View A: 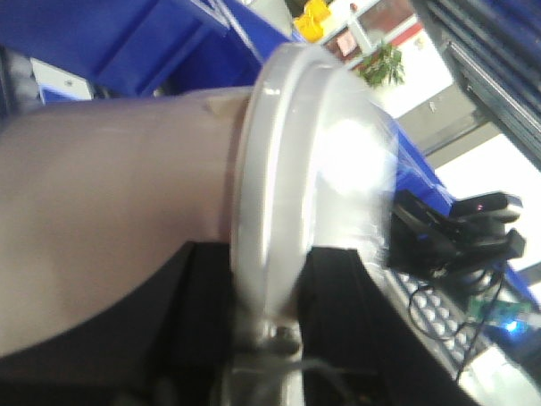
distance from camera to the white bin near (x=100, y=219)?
0.134 m
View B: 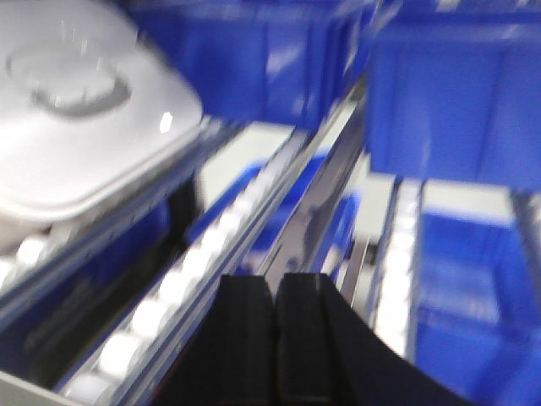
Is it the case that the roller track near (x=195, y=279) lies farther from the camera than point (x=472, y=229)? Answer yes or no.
no
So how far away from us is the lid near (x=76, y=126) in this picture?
0.414 m
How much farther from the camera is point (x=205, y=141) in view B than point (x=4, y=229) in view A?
0.513 m
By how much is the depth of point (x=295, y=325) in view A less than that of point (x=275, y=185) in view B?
0.403 m
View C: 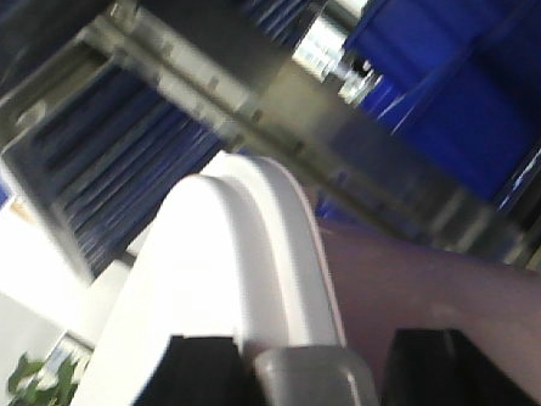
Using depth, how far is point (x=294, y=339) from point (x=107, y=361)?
0.143 m
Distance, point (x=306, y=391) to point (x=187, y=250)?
0.071 m
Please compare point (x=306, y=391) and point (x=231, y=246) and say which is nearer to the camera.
point (x=306, y=391)
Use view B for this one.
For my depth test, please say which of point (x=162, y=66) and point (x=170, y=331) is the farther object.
point (x=162, y=66)
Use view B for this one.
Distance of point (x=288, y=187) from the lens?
0.541 m
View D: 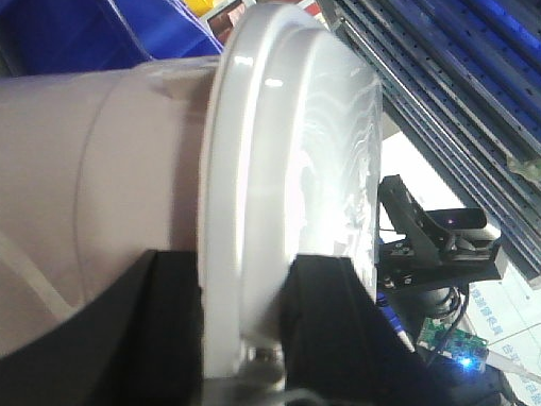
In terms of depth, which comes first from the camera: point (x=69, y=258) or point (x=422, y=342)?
point (x=69, y=258)
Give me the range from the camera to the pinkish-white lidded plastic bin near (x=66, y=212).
0.138 m
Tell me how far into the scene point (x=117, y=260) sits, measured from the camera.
0.131 m
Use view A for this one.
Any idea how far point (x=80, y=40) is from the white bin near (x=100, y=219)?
0.457 m
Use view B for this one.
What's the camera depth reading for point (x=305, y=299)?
0.103 m
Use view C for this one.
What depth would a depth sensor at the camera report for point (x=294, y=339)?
0.108 m
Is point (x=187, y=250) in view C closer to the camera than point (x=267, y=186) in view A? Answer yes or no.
no
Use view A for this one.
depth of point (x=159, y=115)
0.146 m
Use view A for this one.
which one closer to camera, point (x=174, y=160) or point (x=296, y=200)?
point (x=296, y=200)
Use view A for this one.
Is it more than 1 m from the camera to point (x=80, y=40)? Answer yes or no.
no
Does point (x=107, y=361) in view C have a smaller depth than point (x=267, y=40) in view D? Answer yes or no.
no
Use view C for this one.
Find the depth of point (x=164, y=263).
0.190 m
